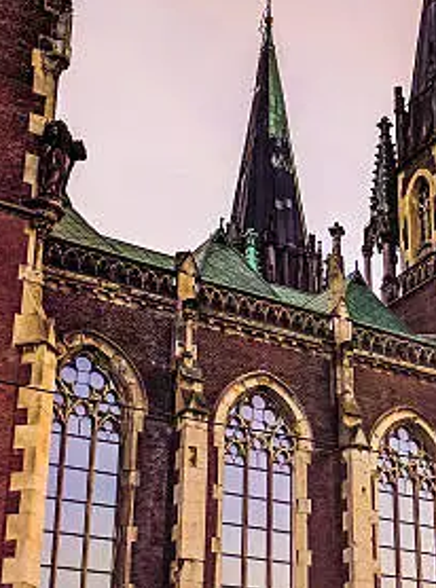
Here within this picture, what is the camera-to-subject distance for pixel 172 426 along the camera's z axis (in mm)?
23999

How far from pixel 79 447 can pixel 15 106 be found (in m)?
7.27

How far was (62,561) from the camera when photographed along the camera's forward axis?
22210 mm

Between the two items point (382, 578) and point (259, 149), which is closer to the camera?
point (382, 578)

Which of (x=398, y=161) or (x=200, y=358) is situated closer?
(x=200, y=358)

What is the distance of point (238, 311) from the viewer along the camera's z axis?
26278mm

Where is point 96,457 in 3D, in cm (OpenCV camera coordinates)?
(-252, 341, 2327)

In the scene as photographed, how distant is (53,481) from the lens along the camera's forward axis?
892 inches

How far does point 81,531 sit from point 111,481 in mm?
1254

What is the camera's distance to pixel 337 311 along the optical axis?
27701 millimetres

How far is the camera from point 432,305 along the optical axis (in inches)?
1294

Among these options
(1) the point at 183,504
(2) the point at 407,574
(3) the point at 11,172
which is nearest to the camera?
(3) the point at 11,172

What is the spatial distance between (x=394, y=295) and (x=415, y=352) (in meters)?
6.42

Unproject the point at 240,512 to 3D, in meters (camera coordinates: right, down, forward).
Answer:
(0.51, 4.94, 25.03)

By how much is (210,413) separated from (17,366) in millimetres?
7399

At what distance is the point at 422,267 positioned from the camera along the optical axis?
34.4 meters

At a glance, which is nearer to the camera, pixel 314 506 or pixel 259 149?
pixel 314 506

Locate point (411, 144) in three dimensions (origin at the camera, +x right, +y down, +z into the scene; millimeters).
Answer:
(6551, -5046, 37282)

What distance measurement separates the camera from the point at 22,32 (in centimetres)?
2059

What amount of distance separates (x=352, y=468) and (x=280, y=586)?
3.21 meters

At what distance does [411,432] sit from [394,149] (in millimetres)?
13118

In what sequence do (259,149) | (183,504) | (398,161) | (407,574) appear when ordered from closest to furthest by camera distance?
(183,504) → (407,574) → (398,161) → (259,149)

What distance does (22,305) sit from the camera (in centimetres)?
1884
